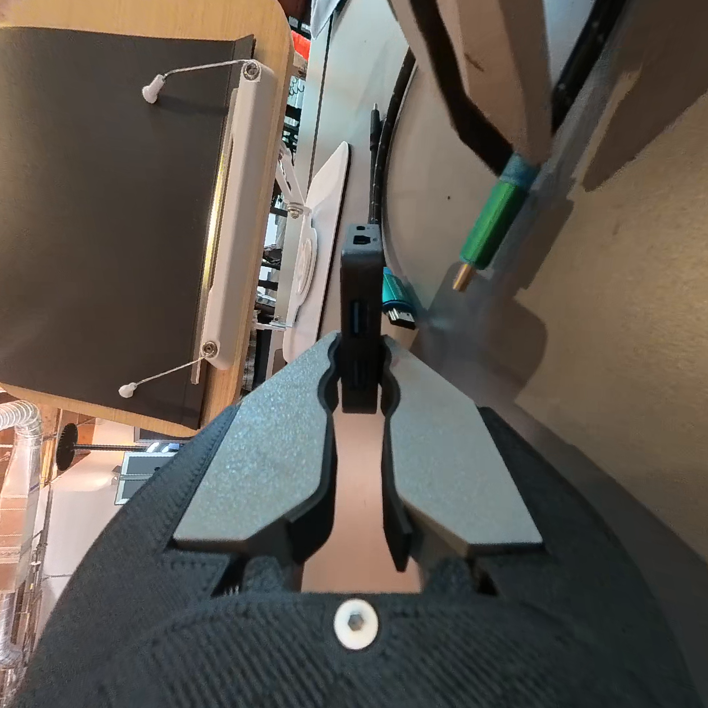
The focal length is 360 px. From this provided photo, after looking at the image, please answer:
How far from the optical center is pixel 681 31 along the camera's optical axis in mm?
87

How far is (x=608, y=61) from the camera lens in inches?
4.08

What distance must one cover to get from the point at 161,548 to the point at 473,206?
0.153 m

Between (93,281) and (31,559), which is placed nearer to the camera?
(93,281)

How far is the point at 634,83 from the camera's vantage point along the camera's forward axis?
0.095 meters

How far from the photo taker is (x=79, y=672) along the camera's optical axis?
0.047m

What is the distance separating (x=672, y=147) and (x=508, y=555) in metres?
0.097

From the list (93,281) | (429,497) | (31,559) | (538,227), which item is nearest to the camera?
(429,497)

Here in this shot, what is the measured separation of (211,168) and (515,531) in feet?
0.991

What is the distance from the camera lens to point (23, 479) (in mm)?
4306

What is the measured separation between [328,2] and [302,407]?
590 millimetres

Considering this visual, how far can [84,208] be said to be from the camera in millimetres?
300

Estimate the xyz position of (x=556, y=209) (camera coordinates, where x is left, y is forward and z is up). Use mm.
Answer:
(-62, 112, 44)

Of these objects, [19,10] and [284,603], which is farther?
[19,10]

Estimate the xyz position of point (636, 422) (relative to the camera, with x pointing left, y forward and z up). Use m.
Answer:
(-0.065, 0.081, -0.016)

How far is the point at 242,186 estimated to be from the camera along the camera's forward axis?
255 mm

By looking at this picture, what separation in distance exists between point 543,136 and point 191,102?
0.917 ft

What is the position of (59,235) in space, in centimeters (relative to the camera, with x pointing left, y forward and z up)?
(23.8, 30.5, 9.4)

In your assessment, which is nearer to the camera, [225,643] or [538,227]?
[225,643]

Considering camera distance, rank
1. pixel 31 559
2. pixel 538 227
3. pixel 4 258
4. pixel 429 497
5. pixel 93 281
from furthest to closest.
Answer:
pixel 31 559, pixel 4 258, pixel 93 281, pixel 538 227, pixel 429 497

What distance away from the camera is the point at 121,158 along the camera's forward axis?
292 millimetres

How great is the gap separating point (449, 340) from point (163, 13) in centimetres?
33.4

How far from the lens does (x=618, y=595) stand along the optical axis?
0.054m
